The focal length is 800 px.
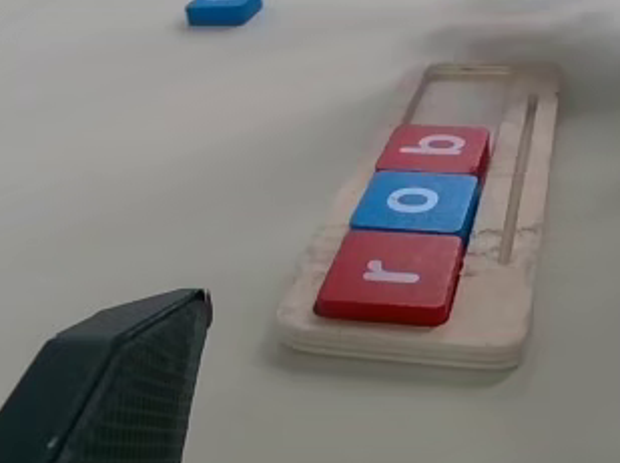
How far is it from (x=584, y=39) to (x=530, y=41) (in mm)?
24

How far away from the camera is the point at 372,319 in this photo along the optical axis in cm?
19.6

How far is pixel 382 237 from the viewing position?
0.217m

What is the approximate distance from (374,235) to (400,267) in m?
0.017

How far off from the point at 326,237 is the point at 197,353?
0.131 meters

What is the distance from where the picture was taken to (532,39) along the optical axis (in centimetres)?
34.4

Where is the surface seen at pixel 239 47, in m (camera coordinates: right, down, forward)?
(-0.032, -0.089, 0.394)

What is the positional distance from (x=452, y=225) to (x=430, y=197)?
0.053 ft

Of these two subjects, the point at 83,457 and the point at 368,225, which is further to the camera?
the point at 368,225

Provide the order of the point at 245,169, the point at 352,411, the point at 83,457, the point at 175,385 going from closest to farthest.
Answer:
the point at 83,457, the point at 175,385, the point at 352,411, the point at 245,169

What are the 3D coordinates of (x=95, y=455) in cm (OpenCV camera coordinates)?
(-1.8, 2.0, 7.0)

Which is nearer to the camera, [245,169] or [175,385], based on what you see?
[175,385]

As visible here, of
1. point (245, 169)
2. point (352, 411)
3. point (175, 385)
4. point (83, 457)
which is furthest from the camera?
point (245, 169)

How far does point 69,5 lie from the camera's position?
0.491 metres

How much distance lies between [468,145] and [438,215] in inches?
1.70

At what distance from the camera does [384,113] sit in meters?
0.313

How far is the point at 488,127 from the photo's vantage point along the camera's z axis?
0.922ft

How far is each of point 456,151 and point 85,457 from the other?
19.9cm

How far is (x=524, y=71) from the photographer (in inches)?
12.32

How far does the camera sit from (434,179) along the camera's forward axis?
237 millimetres

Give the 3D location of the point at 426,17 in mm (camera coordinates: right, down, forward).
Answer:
(57, -105, 387)

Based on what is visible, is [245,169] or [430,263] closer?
[430,263]

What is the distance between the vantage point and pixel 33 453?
0.216 feet
